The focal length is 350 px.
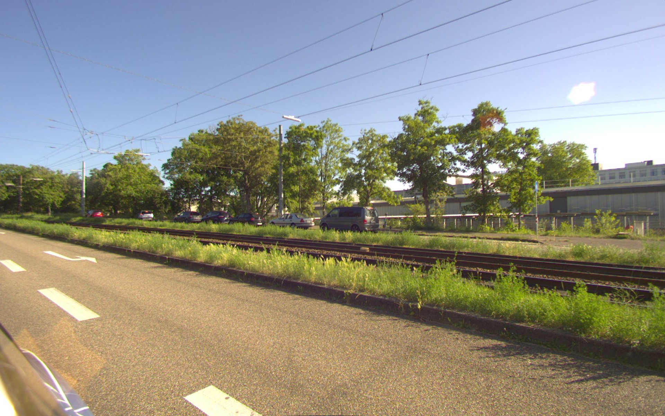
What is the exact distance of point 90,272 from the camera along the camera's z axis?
28.2 feet

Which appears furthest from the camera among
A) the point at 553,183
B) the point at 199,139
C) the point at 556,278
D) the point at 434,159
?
the point at 553,183

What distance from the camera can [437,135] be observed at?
25466mm

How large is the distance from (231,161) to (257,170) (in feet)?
14.6

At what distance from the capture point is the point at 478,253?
11.8 meters

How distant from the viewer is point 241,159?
138ft

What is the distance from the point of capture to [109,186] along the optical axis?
2899 inches

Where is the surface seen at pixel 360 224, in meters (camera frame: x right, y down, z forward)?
(2.29, 1.23, 24.23)

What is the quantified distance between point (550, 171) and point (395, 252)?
273 feet

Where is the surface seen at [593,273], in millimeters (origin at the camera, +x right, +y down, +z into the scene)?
(6828, 1667, 8867)

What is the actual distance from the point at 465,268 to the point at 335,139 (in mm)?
36168

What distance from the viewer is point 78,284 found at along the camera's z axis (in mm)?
7101

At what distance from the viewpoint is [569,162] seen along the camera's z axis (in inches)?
3132

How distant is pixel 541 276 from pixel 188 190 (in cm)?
5584

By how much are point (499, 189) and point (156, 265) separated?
84.5ft

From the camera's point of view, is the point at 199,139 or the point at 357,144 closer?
the point at 357,144

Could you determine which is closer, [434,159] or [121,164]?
[434,159]

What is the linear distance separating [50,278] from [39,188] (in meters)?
94.4

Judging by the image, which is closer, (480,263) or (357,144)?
(480,263)

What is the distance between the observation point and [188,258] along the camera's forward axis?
9.34 meters

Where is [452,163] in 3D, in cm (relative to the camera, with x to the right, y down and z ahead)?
(979, -329, 2703)

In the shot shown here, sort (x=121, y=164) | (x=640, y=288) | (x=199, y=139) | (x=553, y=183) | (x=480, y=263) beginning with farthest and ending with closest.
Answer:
(x=553, y=183), (x=121, y=164), (x=199, y=139), (x=480, y=263), (x=640, y=288)

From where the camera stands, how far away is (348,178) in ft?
115
